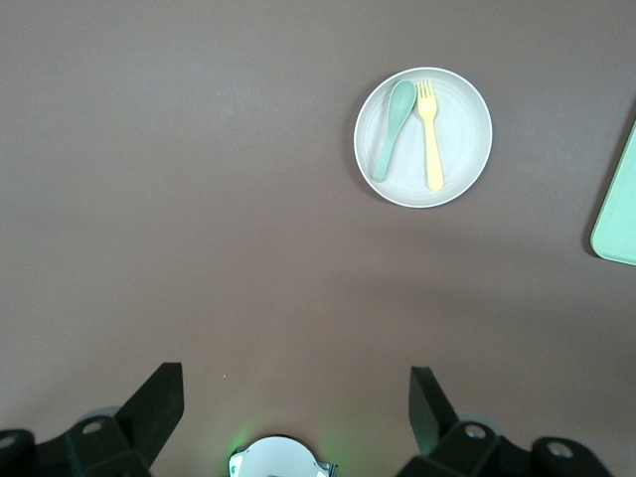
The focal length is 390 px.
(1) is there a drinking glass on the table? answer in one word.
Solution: no
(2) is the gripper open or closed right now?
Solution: it's open
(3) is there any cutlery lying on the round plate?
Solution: yes, there is
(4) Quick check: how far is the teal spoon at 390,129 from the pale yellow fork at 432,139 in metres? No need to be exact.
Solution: Roughly 0.07 m
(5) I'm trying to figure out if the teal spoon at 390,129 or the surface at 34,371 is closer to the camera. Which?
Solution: The teal spoon at 390,129
